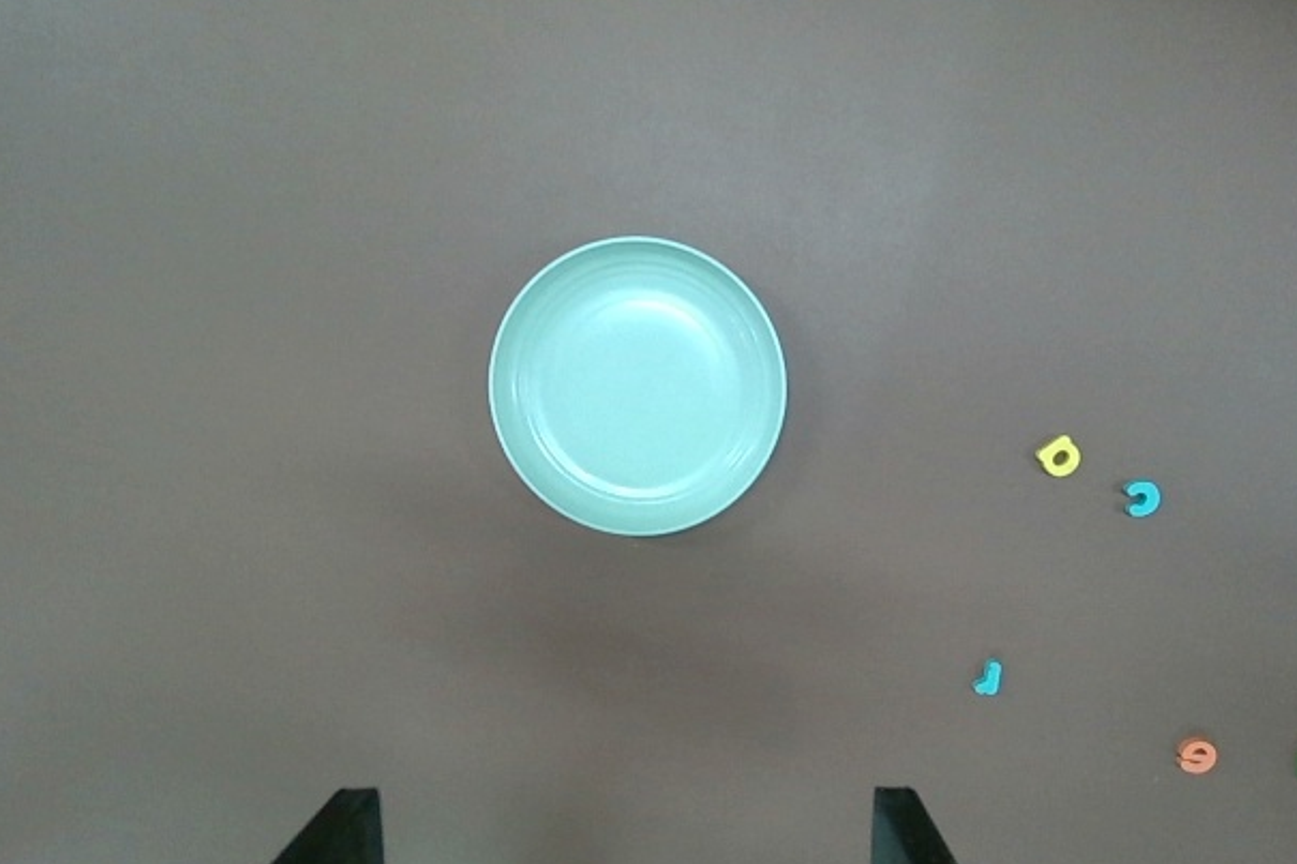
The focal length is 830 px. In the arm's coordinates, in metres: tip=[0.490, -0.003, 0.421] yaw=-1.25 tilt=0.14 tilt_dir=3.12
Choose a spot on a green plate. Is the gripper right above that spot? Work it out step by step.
Green plate: pixel (637, 386)
Spot straight below the gripper: (695, 447)
Error right in the image ≈ -0.039 m
Error up in the image ≈ 0.041 m
Image right, in the arm's axes = (cos(yaw), sin(yaw)) = (cos(-1.25), sin(-1.25)) = (0.315, -0.949)
Image up, in the arm's axes = (-sin(yaw), cos(yaw)) = (0.949, 0.315)
Move = error right × image right + error up × image up = -0.039 × (0.315, -0.949) + 0.041 × (0.949, 0.315) = (0.027, 0.050) m
Target = tip + move = (0.490, -0.003) + (0.027, 0.050) = (0.517, 0.047) m
Length of the move = √(0.027² + 0.050²) = 0.057 m
Lined up (within 0.02 m)? 0.057 ≥ 0.02, so no
